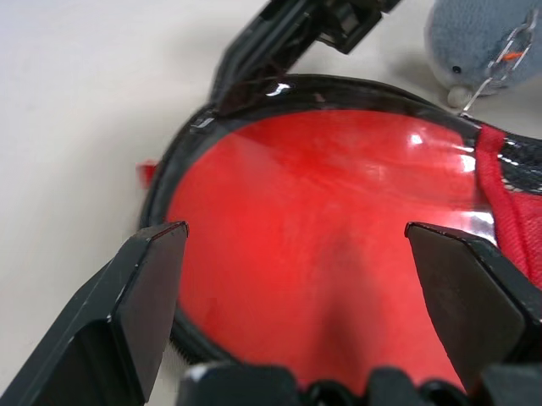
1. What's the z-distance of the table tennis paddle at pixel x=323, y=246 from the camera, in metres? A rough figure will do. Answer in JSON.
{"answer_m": 0.14}
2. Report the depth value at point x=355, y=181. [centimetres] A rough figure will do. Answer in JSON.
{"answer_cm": 16}
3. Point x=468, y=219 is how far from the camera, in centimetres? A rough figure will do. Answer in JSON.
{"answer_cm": 16}
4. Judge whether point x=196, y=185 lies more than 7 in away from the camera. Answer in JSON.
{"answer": false}
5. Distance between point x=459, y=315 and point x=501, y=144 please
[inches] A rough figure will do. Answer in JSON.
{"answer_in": 6}
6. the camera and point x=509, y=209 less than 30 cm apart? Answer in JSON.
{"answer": true}
